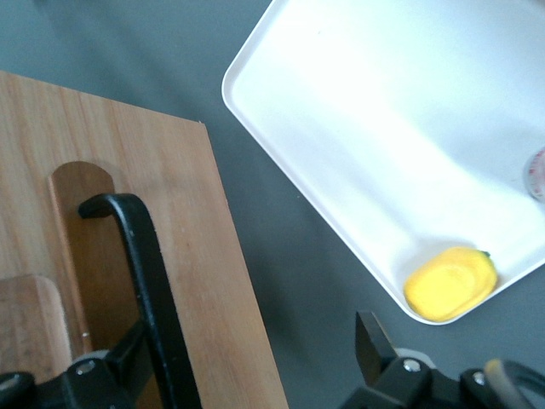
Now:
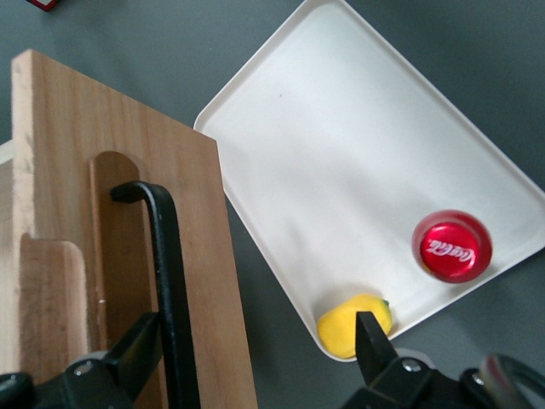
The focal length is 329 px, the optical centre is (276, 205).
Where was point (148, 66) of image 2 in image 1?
[159, 31]
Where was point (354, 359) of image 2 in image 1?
[454, 319]
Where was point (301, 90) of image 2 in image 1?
[346, 22]
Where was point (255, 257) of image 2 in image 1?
[316, 224]
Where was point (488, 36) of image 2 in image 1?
out of view
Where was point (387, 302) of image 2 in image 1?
[487, 254]
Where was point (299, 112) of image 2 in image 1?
[347, 49]
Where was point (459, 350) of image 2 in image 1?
out of view
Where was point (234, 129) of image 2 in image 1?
[271, 83]
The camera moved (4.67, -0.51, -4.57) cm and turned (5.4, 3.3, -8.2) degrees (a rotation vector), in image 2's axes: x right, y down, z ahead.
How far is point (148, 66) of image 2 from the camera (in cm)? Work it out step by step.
Same point in image 1: (159, 31)
Lens distortion: small
With the camera's turn undone = (159, 31) rotated by (-5.4, -3.3, 8.2) degrees = (167, 50)
Parallax in x = 167 - 148 = 19 px
Pixels from centre = 167 - 276 = -109 px
Depth = (focal length × move right - pixels from centre × move ahead) / parallax = (329 × 4.67 - (-109) × (-4.57)) / 19 = (1536.43 - 498.13) / 19 = 1038.3 / 19 = 54.6 cm
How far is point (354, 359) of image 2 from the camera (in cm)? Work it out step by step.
Same point in image 1: (454, 319)
Lens distortion: small
With the camera's turn undone = (454, 319) rotated by (-5.4, -3.3, 8.2) degrees = (417, 375)
Parallax in x = 417 - 354 = 63 px
Pixels from centre = 417 - 276 = 141 px
Depth = (focal length × move right - pixels from centre × move ahead) / parallax = (329 × 4.67 - 141 × (-4.57)) / 63 = (1536.43 - (-644.37)) / 63 = 2180.8 / 63 = 34.6 cm
